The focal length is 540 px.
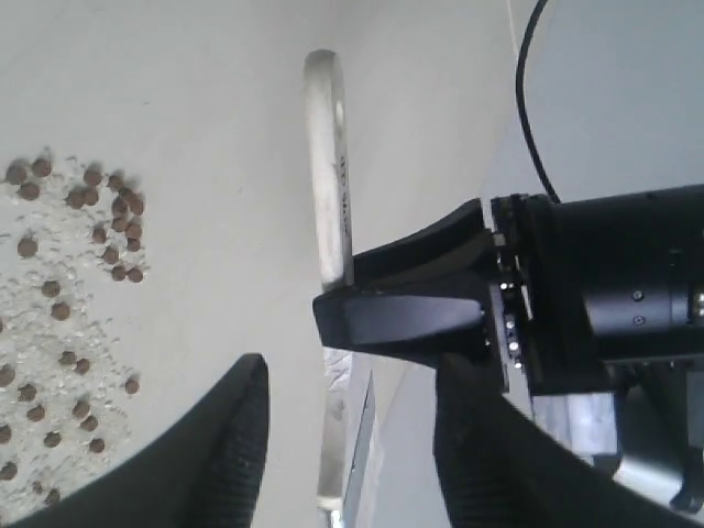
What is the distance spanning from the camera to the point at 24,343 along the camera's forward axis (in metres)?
0.247

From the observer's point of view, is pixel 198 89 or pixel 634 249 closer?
pixel 634 249

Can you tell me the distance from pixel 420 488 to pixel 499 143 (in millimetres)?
466

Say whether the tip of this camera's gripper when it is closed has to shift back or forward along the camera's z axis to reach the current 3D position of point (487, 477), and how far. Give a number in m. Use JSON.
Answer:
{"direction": "back", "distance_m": 0.038}

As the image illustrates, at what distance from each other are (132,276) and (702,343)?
0.831ft

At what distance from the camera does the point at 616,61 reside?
0.771 metres

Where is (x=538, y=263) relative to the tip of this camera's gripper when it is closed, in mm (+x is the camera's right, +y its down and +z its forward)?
(62, -25, 58)

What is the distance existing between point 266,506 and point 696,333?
14.73 inches

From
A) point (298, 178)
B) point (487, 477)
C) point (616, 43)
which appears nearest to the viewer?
point (487, 477)

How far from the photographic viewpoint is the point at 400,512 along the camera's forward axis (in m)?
0.558

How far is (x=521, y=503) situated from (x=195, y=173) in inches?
10.94

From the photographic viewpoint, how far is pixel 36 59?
229mm

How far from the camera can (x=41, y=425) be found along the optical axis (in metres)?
0.261

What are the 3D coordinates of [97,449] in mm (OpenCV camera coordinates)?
(-134, 110, 290)

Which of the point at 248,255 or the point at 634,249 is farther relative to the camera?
the point at 248,255

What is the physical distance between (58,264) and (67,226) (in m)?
0.018

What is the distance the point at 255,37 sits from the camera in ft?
1.094

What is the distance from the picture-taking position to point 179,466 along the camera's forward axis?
2.89 inches

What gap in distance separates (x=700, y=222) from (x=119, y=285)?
0.846 feet

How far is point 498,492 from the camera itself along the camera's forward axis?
77mm

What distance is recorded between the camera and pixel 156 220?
11.67 inches

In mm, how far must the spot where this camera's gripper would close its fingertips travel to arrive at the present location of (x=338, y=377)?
64

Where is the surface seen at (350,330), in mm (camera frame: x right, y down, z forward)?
(0, 29, 178)

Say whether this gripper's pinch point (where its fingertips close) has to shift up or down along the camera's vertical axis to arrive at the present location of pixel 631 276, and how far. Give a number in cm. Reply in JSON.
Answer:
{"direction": "up", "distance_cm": 2.1}

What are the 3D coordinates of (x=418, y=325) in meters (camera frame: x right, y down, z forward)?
(0.022, 0.027, 0.176)

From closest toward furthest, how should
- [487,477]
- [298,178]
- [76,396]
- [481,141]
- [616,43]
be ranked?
[487,477], [76,396], [298,178], [481,141], [616,43]

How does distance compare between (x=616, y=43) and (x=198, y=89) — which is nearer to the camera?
(x=198, y=89)
